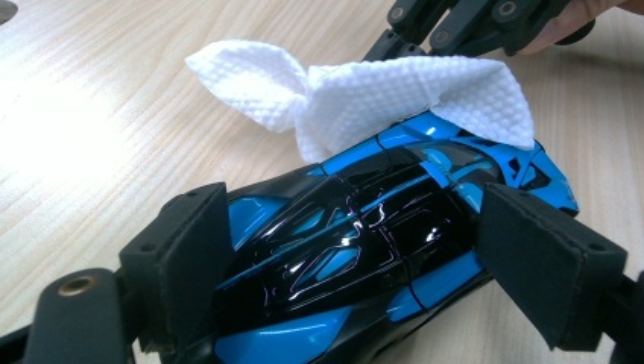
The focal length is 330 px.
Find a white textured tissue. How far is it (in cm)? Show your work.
Position in the image: (340, 102)
Opposite edges: (216, 96), (530, 120)
Apparent size = √((530 - 216)² + (120 - 96)²) = 315 px
Actual size ≈ 11.9 cm
Depth = focal length × actual size / apparent size = 330 × 11.9 / 315 = 12.5 cm
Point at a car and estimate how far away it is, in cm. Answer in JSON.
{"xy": [354, 263], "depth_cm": 8.2}
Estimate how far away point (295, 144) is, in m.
0.159
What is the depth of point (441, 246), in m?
0.088
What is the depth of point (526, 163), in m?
0.111
